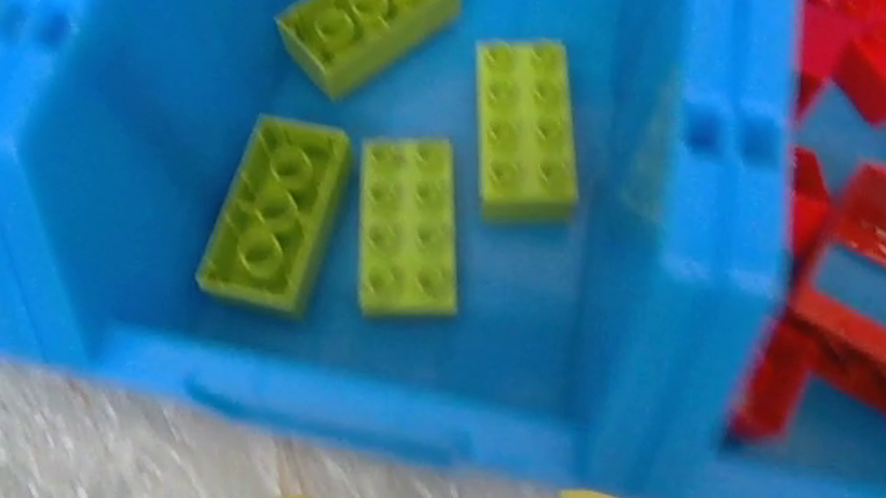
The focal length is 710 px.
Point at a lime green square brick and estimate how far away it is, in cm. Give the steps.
Pixel: (522, 76)
Edges: (524, 44), (530, 218)
Apparent size = sqrt((530 - 524)^2 + (218 - 44)^2) = 174 px
Real size ≈ 6.5 cm
Distance = focal length * real size / apparent size = 710 * 6.5 / 174 = 26.5 cm
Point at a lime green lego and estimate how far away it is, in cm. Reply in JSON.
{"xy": [370, 17], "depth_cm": 26.0}
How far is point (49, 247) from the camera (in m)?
0.161
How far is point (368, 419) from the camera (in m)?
0.178
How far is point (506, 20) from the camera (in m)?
0.283
